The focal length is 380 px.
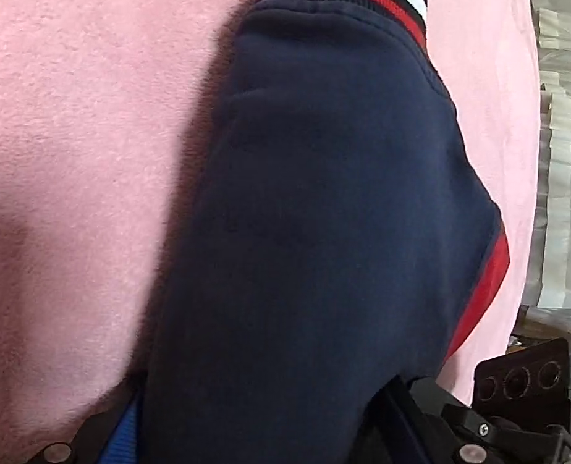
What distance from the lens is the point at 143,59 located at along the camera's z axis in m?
0.10

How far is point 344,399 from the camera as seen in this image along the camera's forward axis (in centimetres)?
9.3

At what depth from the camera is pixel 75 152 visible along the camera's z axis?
90 mm

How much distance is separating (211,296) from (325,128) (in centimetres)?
5.1

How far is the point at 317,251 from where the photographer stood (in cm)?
9.2

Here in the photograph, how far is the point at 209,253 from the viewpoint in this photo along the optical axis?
9.4 cm

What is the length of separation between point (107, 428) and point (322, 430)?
0.06 metres

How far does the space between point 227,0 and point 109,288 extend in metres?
0.10

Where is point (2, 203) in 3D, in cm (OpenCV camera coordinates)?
(-7.0, -1.0, 7.5)

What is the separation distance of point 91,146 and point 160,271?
4.2 cm

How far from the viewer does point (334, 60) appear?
0.320ft

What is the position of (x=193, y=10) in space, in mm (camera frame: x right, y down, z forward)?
(-29, -74, 108)

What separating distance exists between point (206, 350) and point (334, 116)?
0.222ft

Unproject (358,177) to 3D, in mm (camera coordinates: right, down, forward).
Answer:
(18, -14, 96)

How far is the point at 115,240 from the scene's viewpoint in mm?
98

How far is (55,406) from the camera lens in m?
0.08

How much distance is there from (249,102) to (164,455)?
99 mm

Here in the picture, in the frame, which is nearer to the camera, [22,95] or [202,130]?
[22,95]

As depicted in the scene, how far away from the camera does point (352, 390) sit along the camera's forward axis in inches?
3.73
